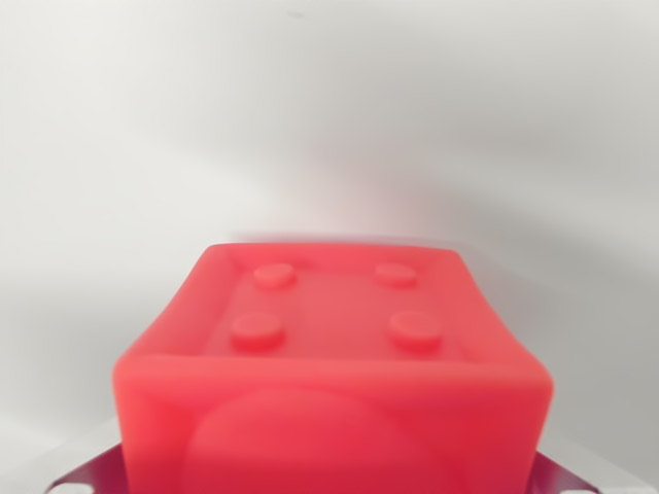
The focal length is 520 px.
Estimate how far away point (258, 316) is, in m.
0.08
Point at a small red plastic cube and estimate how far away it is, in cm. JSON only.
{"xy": [303, 367], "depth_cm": 6.7}
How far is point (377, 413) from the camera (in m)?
0.07
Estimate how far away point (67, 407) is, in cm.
13.6
